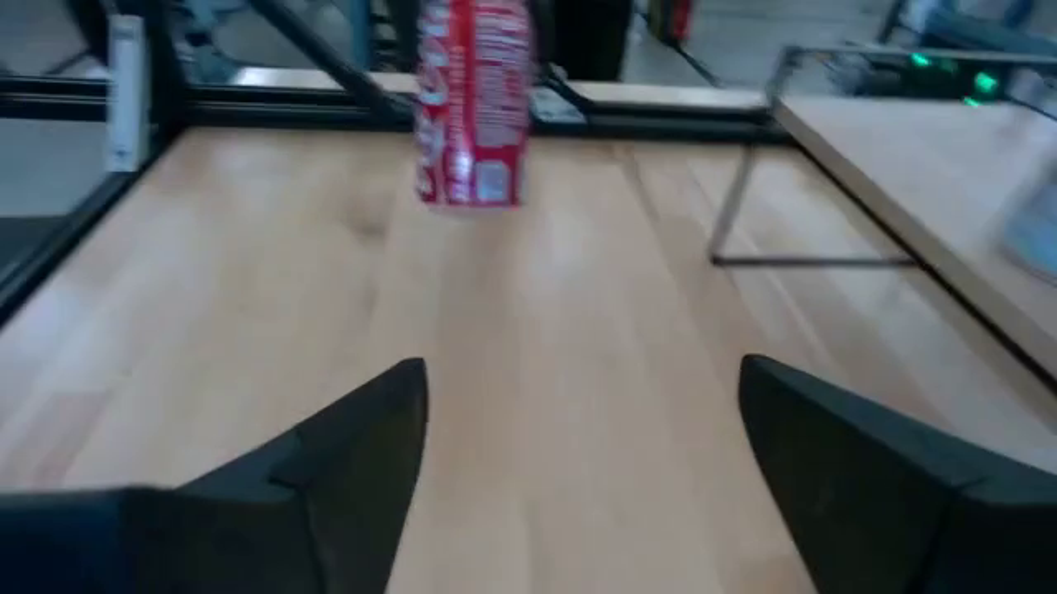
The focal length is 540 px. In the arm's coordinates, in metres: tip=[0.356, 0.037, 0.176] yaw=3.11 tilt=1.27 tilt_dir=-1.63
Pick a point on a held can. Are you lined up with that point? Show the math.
Held can: pixel (474, 99)
Where the gripper would land if lowered straight down: below the image
Gap right in the image ≈ -0.039 m
Gap up in the image ≈ 0.210 m
Image right, in the arm's axes = (cos(yaw), sin(yaw)) = (cos(3.11), sin(3.11)) = (-1.000, 0.032)
Image up, in the arm's axes = (-sin(yaw), cos(yaw)) = (-0.032, -1.000)
Move = gap right * image right + gap up * image up = -0.039 * (-1.000, 0.032) + 0.210 * (-0.032, -1.000) = (0.032, -0.211) m
Goal = tip + move = (0.356, 0.037) + (0.032, -0.211) = (0.388, -0.174) m
Distance to move = sqrt(0.032^2 + (-0.211)^2) = 0.213 m
Lined up (within 0.02 m)? 0.213 >= 0.02, so no
